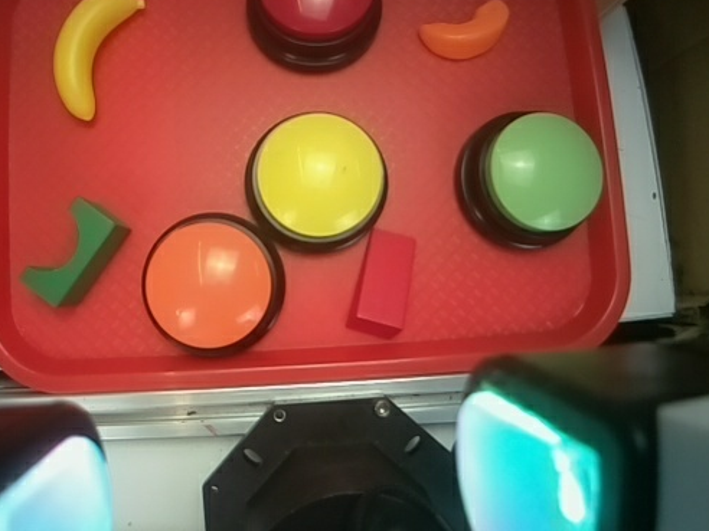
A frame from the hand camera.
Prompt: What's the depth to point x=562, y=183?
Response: 0.292 m

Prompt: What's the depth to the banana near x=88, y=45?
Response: 0.269 m

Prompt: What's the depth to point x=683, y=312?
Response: 0.337 m

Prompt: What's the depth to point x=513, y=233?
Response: 0.300 m

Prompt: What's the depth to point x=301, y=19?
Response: 0.276 m

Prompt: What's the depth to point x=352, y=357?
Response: 0.288 m

